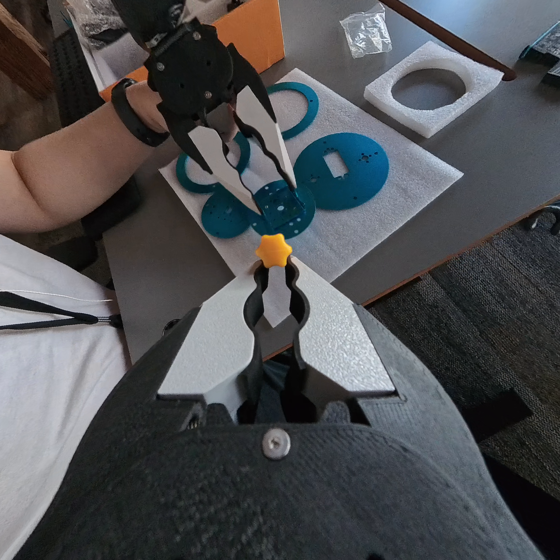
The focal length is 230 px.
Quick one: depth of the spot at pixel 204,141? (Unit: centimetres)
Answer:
22.7 centimetres.
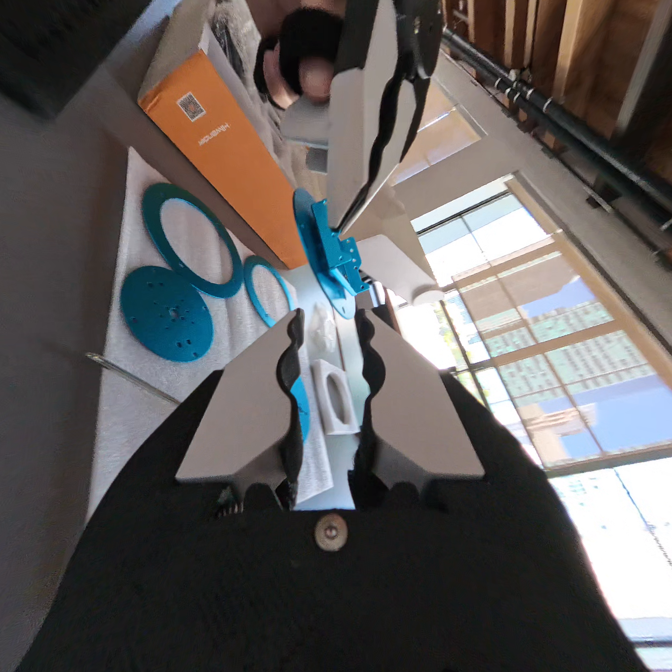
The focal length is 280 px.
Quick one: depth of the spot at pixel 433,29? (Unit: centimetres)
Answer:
16.5 centimetres.
